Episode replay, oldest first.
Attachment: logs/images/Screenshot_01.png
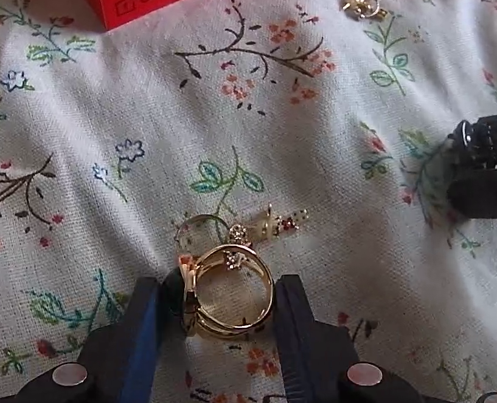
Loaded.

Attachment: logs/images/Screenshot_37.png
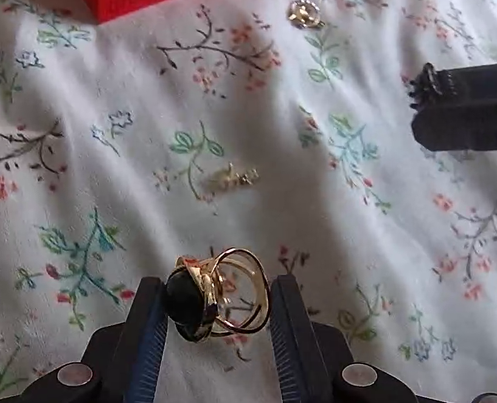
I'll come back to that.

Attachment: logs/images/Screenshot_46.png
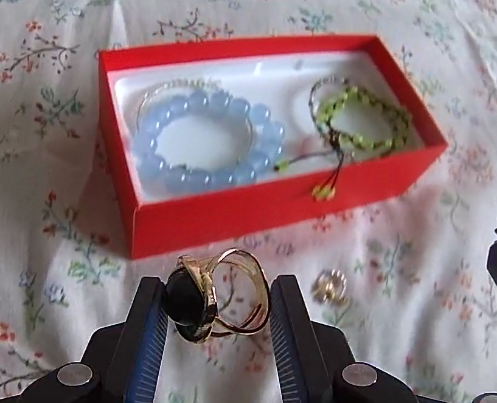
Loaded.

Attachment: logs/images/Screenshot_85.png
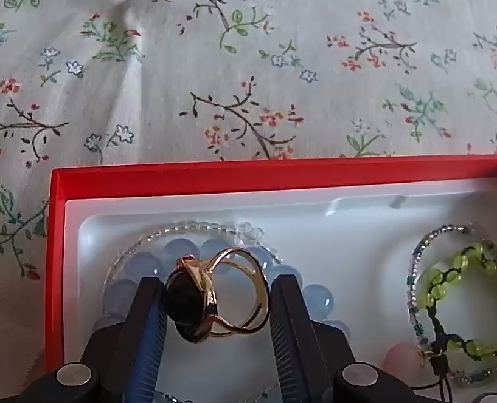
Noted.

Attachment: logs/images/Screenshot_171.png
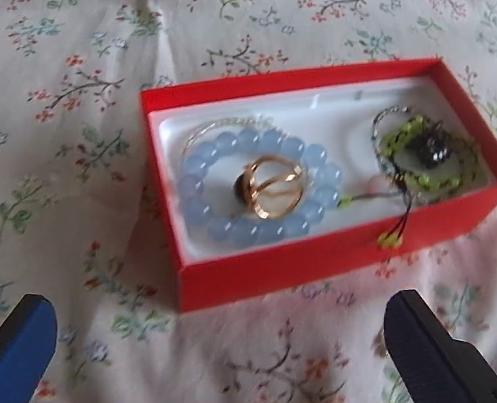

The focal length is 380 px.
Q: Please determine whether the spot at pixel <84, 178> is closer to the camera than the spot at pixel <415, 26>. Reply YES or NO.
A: YES
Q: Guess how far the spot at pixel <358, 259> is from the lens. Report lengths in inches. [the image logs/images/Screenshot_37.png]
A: 6.8 inches
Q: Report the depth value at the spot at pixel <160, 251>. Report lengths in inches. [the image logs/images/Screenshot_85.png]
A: 5.2 inches
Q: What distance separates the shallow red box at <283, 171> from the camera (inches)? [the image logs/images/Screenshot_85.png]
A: 5.5 inches
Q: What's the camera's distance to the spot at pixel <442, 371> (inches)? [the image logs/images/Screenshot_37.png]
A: 6.5 inches
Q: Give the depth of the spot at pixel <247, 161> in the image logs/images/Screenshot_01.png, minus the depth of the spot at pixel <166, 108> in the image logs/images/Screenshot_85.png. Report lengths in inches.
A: -2.4 inches
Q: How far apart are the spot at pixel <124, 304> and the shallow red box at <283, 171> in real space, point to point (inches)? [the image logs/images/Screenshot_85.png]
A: 2.5 inches
